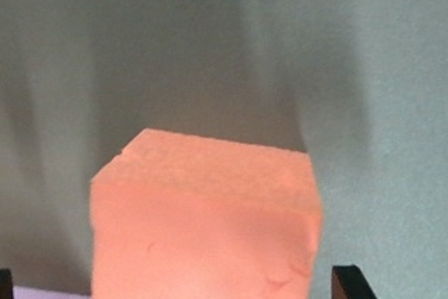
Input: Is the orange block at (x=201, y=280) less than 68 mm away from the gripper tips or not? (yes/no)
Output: yes
